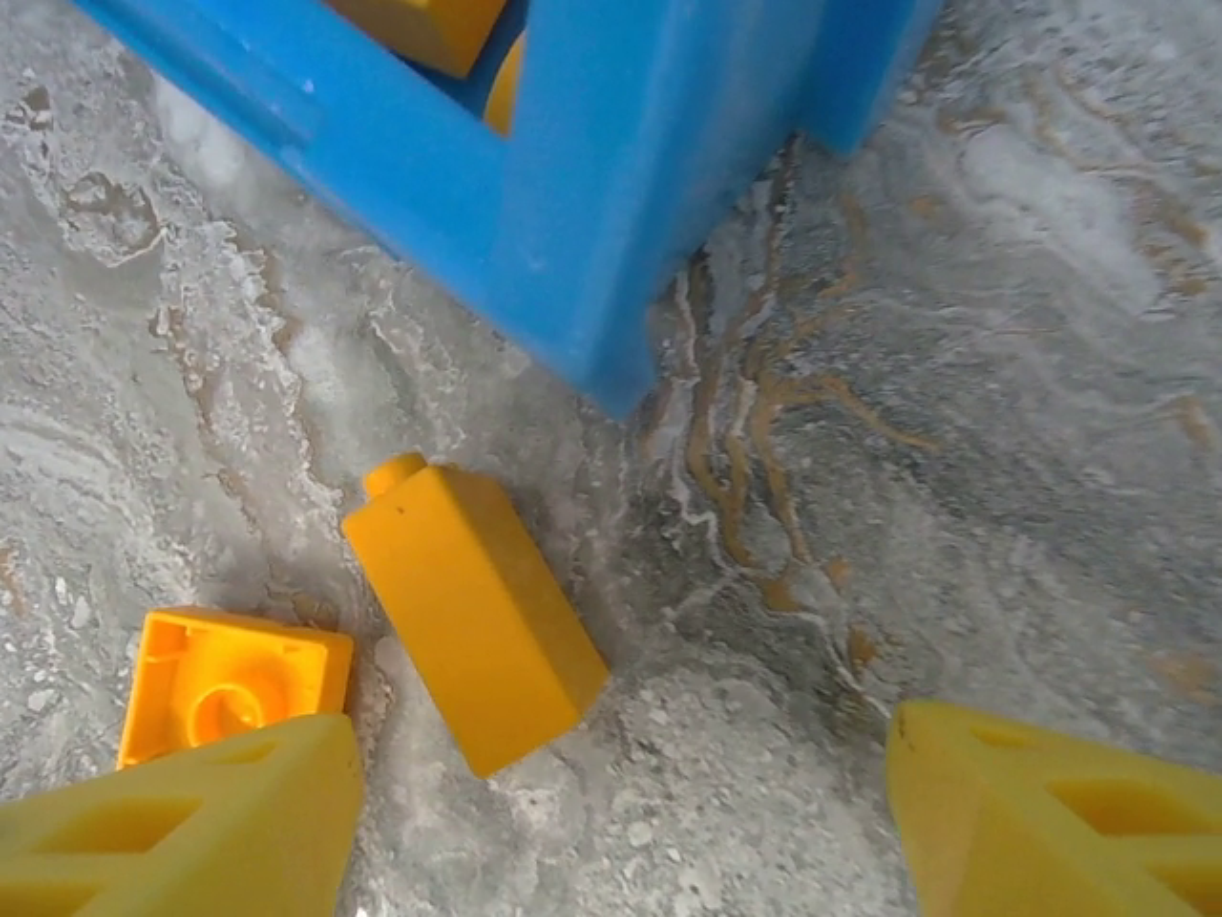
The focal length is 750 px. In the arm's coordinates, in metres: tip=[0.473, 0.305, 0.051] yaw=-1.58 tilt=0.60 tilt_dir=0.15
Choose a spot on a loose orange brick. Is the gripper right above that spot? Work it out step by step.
Loose orange brick: at (478, 614)
Going straight down, the gripper lands at: (641, 701)
Error right in the image ≈ -0.018 m
Error up in the image ≈ 0.016 m
Image right, in the arm's axes = (cos(yaw), sin(yaw)) = (cos(-1.58), sin(-1.58)) = (-0.009, -1.000)
Image up, in the arm's axes = (-sin(yaw), cos(yaw)) = (1.000, -0.009)
Move = error right × image right + error up × image up = -0.018 × (-0.009, -1.000) + 0.016 × (1.000, -0.009) = (0.016, 0.018) m
Goal = tip + move = (0.473, 0.305) + (0.016, 0.018) = (0.489, 0.323) m
Distance to move = √(0.016² + 0.018²) = 0.024 m
Lined up (within 0.02 m)? 0.024 ≥ 0.02, so no
